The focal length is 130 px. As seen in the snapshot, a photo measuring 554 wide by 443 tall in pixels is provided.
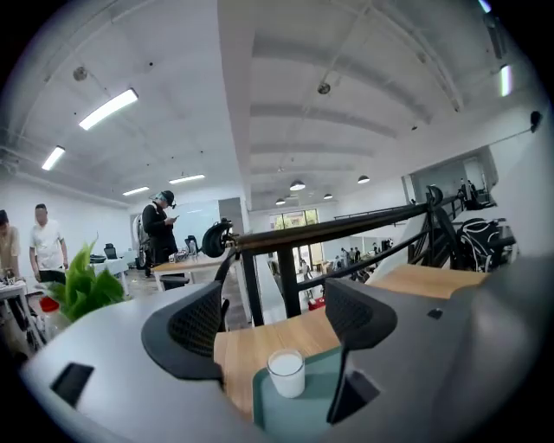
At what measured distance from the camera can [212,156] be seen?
4.068 meters

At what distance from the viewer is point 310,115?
2.935 metres

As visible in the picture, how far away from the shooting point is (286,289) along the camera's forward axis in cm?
48.4

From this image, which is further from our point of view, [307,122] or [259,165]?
[259,165]

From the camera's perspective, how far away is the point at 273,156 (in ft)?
15.374

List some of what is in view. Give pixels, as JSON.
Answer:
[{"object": "small white cup", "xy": [286, 374]}]

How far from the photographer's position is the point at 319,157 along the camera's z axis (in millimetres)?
5118

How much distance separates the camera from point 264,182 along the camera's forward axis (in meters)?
6.750

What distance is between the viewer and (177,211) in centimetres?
461.2

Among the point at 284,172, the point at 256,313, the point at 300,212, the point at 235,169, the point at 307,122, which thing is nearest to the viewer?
the point at 256,313

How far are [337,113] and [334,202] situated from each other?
233.36 inches

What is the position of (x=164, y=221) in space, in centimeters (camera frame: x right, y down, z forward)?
(-143.8, 3.2, 138.9)

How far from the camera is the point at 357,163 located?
18.977ft

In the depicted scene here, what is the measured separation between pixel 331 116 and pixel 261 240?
13.883 feet

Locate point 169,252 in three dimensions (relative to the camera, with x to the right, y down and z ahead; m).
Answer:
(-1.390, 0.429, 1.409)

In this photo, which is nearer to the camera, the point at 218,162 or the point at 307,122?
the point at 307,122

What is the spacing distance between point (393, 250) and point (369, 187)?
22.499 feet

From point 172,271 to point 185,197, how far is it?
4.708 m
